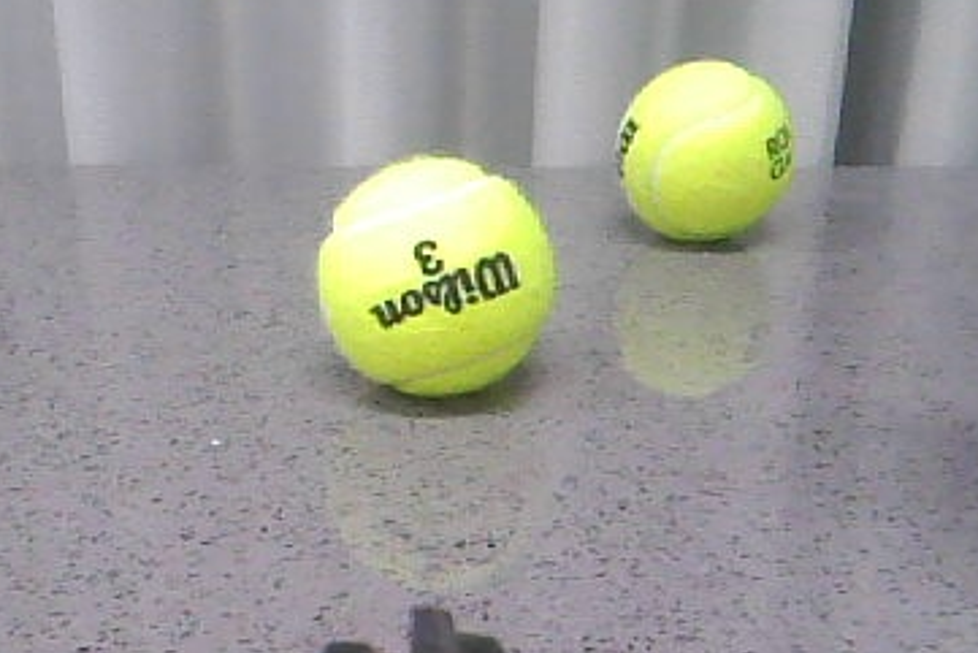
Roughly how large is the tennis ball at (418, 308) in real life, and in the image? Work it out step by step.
Actual span ≈ 6.6 cm
Edges: (381, 383), (486, 172)
Span in the image = √((486 − 381)² + (383 − 172)²) = 236 px
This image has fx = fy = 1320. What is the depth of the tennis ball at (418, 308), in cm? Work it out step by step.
Depth = focal length × actual span / span in the image = 1320 × 6.6 / 236 = 36.9 cm
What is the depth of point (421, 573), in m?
0.301
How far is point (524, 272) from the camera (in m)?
0.367
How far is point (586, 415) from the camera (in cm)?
37.9
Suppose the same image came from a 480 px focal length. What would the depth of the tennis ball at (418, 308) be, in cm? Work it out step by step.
Depth = focal length × actual span / span in the image = 480 × 6.6 / 236 = 13.4 cm
